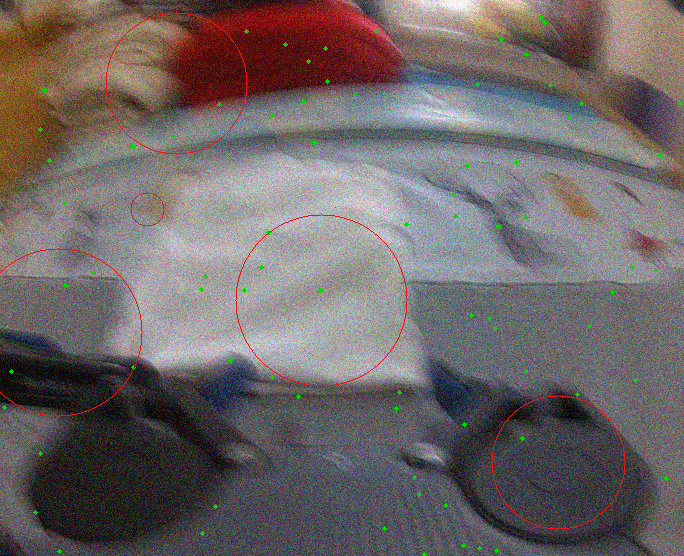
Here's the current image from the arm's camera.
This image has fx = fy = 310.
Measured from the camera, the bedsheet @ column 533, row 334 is 250 millimetres away.
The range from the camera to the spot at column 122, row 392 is 76 millimetres.
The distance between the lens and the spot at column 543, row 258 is 312 millimetres.
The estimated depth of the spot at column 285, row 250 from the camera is 287 millimetres.
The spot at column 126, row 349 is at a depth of 221 millimetres.
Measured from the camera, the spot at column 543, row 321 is 257 millimetres away.
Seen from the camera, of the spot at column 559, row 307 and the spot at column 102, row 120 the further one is the spot at column 102, row 120.
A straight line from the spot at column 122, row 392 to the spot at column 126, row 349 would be 184 millimetres long.
